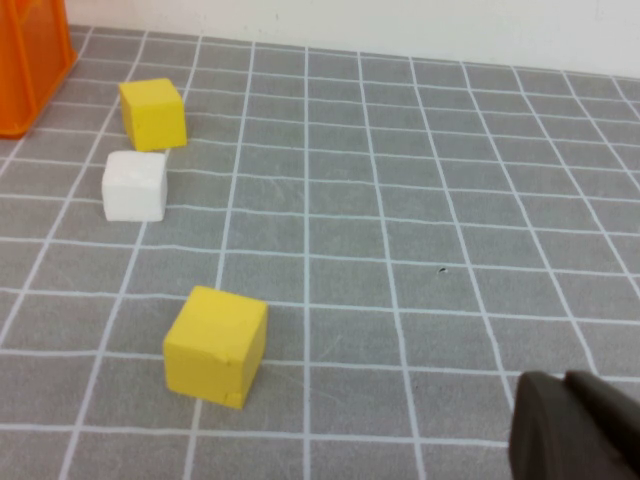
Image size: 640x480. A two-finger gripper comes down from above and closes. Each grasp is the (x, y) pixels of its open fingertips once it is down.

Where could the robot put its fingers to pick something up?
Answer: [[110, 132], [193, 121]]

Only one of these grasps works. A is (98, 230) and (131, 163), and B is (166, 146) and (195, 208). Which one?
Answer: A

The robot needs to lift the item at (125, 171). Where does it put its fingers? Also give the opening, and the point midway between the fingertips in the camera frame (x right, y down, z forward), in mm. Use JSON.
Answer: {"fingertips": [[89, 194], [185, 196]], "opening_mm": 55, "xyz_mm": [-108, -35, 365]}

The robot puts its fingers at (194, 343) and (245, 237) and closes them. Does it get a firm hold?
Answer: No

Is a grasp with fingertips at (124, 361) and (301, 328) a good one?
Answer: Yes

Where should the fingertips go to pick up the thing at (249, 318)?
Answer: [[159, 344], [279, 376]]

